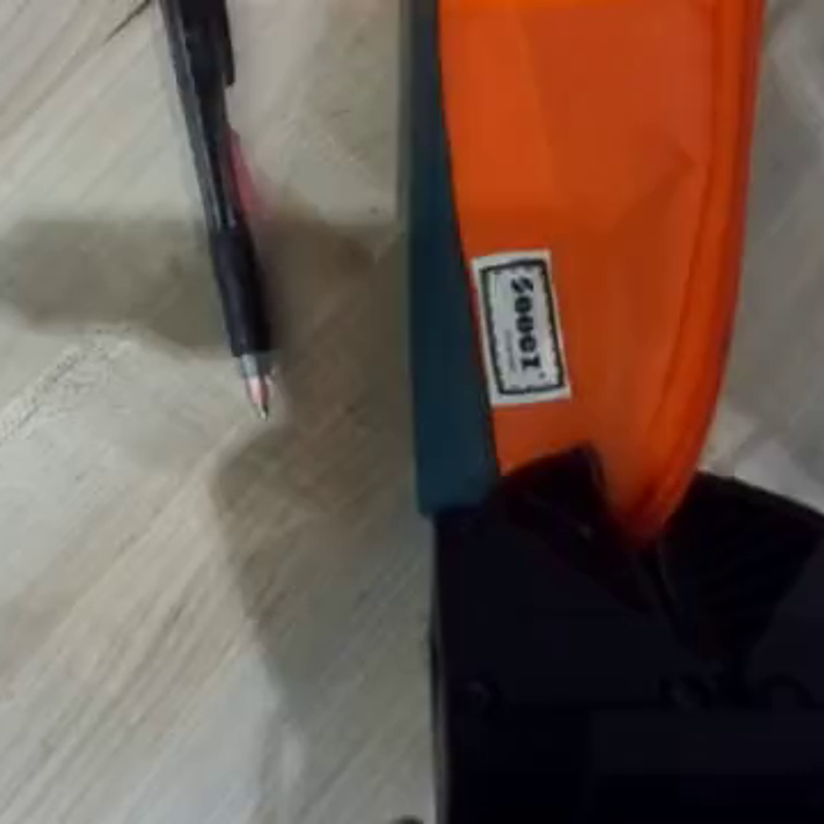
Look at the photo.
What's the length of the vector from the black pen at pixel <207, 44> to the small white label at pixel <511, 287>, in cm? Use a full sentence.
Between the black pen at pixel <207, 44> and the small white label at pixel <511, 287>, the distance is 10.7 centimeters.
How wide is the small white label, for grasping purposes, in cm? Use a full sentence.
A grasp on the small white label requires a jaw opening of about 1.8 centimeters.
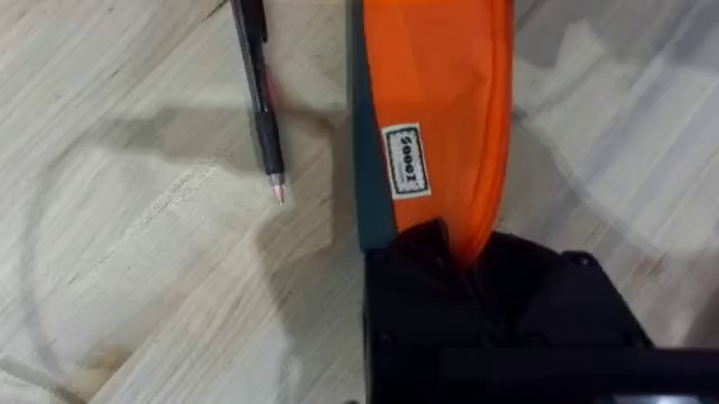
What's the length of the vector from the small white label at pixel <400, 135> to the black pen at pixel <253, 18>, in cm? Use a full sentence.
Between the small white label at pixel <400, 135> and the black pen at pixel <253, 18>, the distance is 10.6 centimeters.
